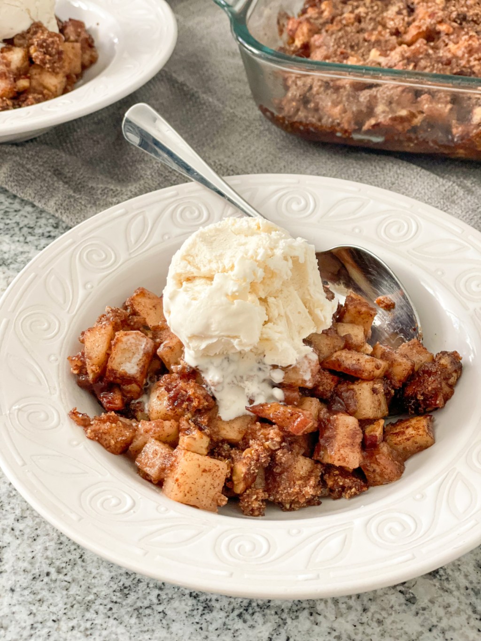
If you measured from the camera, would the diced apple chunk @ (x=196, y=480) or the spoon handle @ (x=175, y=152) be closer?

diced apple chunk

Is the breadth of the scoop of vanilla ice cream @ (x=244, y=308) smaller than 4 inches?

Yes

open gripper how much for the diced apple chunk @ (x=196, y=480) in inches? Roughly is fine. Just the number.

1

The spoon handle @ (x=175, y=152) from the metal spoon @ (x=329, y=262), distance in inches? Roughly is fine. Just the number.

4

